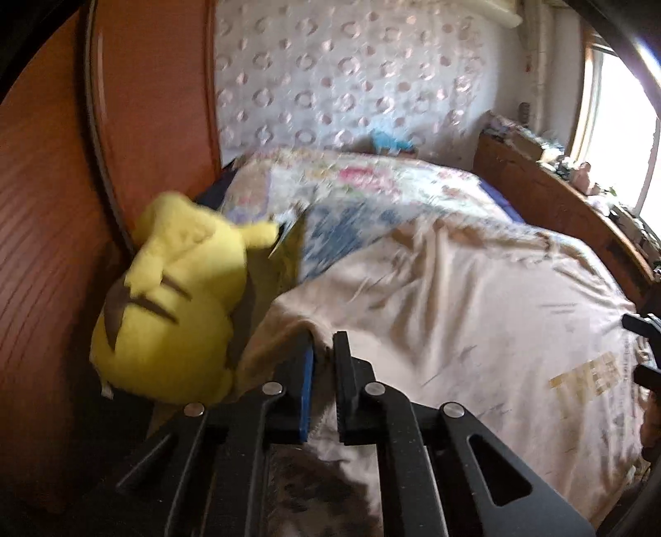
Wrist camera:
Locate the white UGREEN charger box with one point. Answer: I can't find the white UGREEN charger box in this picture.
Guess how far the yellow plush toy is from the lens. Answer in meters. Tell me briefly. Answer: The yellow plush toy sits 0.308 meters from the camera.
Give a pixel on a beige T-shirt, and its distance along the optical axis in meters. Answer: (x=475, y=322), 0.197 meters
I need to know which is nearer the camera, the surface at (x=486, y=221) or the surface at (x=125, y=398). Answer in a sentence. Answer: For the surface at (x=486, y=221) versus the surface at (x=125, y=398), closer to the camera is the surface at (x=125, y=398).
